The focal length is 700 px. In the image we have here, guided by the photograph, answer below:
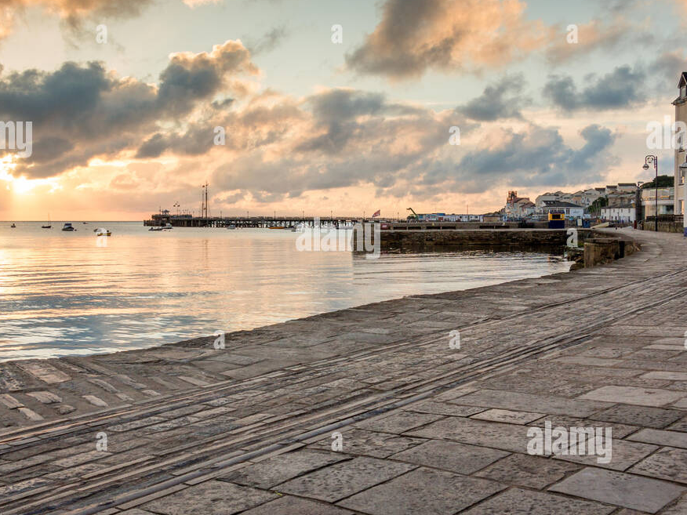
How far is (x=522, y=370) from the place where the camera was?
7.63 metres

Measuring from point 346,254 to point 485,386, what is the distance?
210 feet

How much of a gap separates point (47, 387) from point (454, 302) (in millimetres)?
8491

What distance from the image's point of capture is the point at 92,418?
603 centimetres

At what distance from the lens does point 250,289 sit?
32.1 meters

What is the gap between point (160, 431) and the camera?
5584 millimetres

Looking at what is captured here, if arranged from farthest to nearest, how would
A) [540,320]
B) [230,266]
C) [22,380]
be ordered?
[230,266] → [540,320] → [22,380]

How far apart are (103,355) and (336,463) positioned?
5.30 m

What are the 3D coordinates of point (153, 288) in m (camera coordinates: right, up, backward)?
(-8.89, -1.44, -32.65)

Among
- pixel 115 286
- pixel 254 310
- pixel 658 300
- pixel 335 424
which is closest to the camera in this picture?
pixel 335 424

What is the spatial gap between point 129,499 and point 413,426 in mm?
2349

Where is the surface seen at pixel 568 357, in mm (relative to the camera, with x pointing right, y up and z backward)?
(2672, -1183, -8299)

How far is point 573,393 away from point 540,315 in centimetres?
570

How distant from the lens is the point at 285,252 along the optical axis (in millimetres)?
77992

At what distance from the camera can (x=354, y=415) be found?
5.90 m

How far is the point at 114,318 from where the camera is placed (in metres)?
21.2

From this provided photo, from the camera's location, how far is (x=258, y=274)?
4248 cm

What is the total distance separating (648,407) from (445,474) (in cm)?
248

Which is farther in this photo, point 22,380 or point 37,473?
point 22,380

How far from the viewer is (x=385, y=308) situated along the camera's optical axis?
13.2 meters

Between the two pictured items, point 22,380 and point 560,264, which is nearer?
point 22,380

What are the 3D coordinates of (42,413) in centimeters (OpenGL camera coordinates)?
(-270, -140, -623)

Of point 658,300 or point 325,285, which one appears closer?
point 658,300
